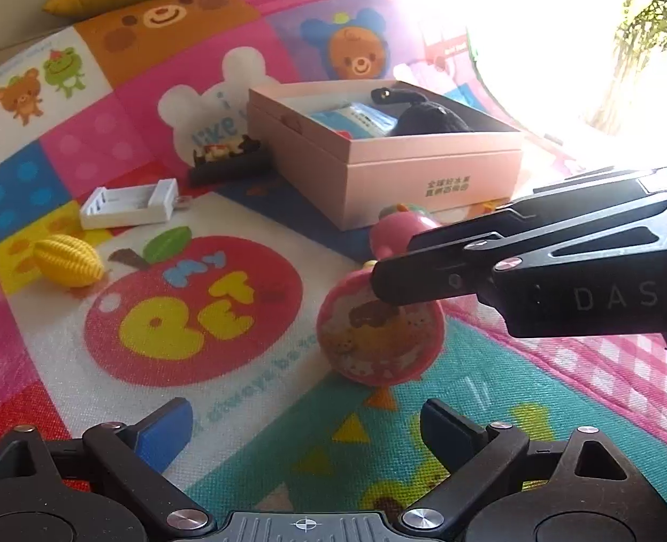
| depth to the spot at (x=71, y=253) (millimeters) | 206 |
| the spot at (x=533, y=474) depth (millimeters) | 83 |
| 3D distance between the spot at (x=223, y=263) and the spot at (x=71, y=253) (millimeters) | 99 |
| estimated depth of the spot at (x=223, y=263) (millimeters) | 249 |
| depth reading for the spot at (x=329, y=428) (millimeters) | 161 |
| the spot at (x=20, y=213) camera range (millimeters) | 289 |
